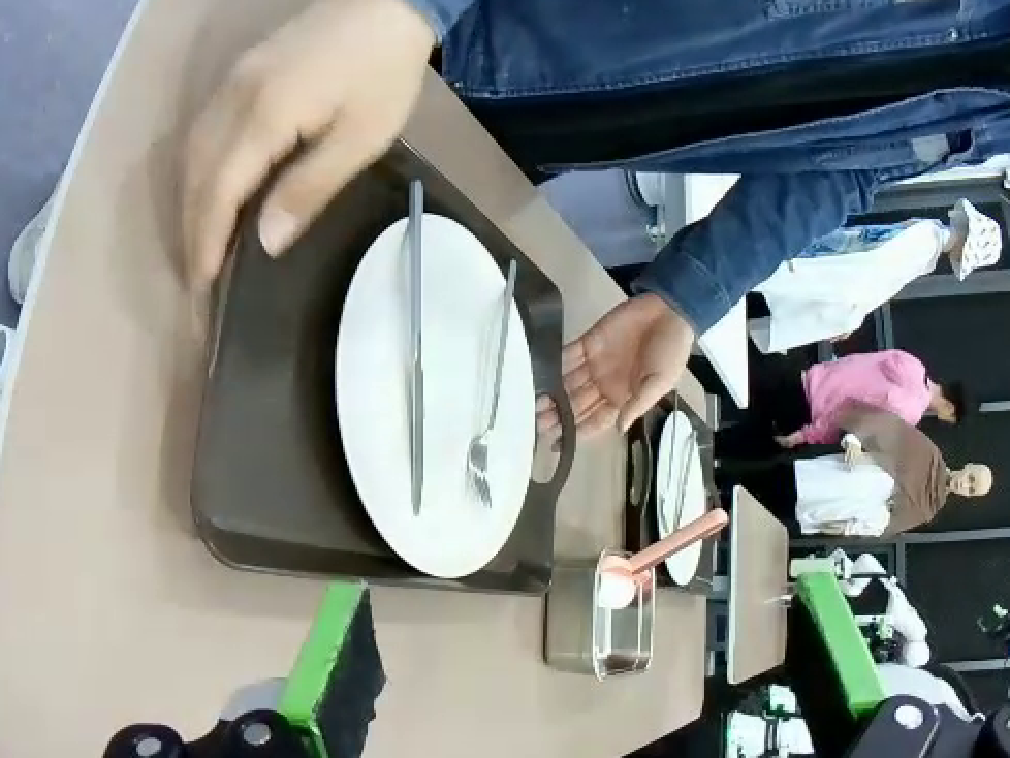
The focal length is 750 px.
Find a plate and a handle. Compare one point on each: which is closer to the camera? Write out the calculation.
Plate: at (457, 533), depth ~ 52.4 cm
Handle: at (713, 521), depth ~ 74.5 cm
Depths: 52.4 < 74.5
Closer: plate
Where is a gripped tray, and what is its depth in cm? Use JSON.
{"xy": [277, 507], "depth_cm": 38.8}
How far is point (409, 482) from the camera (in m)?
0.483
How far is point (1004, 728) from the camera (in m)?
0.087
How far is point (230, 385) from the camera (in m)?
0.362
